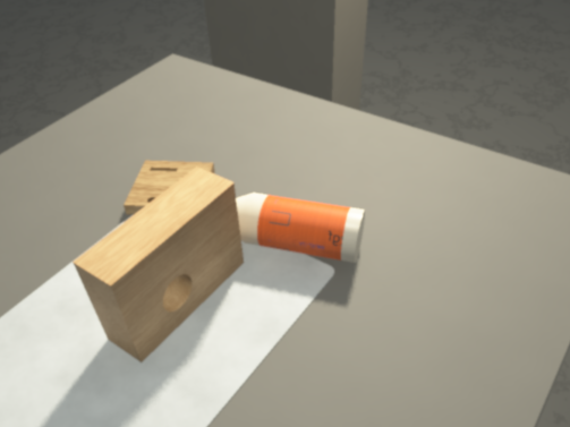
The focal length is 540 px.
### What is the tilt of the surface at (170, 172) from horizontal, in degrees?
3 degrees

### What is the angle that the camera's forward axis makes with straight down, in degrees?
49 degrees

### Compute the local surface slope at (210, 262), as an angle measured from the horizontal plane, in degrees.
90 degrees

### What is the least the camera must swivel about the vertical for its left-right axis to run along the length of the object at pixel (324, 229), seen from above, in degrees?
16 degrees

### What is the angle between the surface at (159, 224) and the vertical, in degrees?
90 degrees

